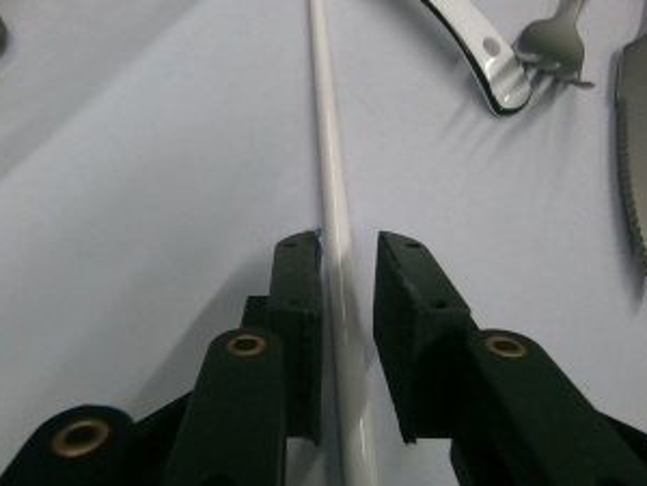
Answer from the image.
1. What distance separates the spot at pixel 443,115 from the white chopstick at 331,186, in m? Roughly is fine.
approximately 0.05 m
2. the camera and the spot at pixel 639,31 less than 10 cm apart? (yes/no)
no
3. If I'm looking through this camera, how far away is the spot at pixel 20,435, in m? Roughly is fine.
approximately 0.10 m
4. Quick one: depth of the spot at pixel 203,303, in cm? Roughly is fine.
approximately 12 cm
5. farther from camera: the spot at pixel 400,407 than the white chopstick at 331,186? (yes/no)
no
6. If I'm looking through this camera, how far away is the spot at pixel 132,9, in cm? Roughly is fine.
approximately 15 cm
